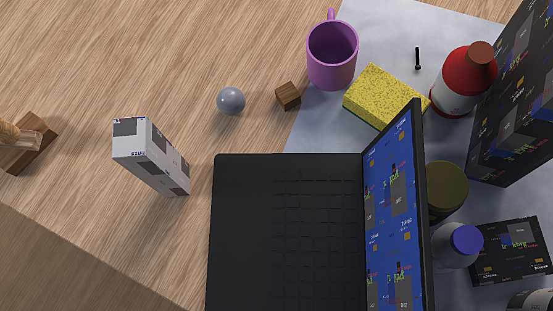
I'd like the distance from the camera to the sponge at <379, 97>. Use cm. Tell me briefly.
Somewhere near 66.7 centimeters.
How far from the camera would you say the box at <150, 156> is, in cm? Tell me briefly.
About 52.4 centimeters from the camera.
For the log: distance between pixel <445, 281> and the block at <22, 157>, in cm? Tell me briefly.
Approximately 60.2 centimeters.
What distance is the block at <22, 157> from the camera at, in cm? Tell me briefly.
Looks like 69.8 centimeters.
If I'm looking through this camera, how far away is pixel <276, 198>, in cm? Tell me briefly.
Maybe 66.2 centimeters.
